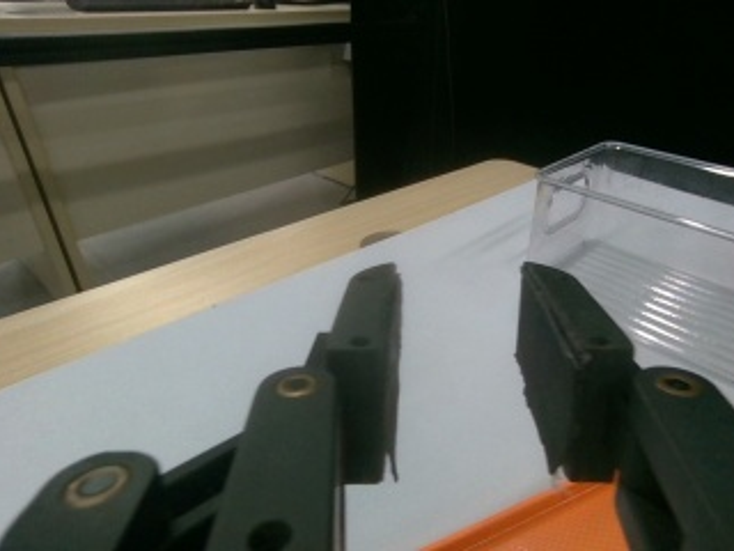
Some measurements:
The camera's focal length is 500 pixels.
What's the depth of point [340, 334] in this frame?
The distance between the lens and point [340, 334] is 0.08 meters.
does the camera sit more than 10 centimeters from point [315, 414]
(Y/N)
N
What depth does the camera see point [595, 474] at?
From the lens, point [595, 474] is about 0.08 meters away.
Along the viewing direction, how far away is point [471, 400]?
Along the camera's viewing axis, point [471, 400] is 0.22 meters out.
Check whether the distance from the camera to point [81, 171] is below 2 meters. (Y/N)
Y
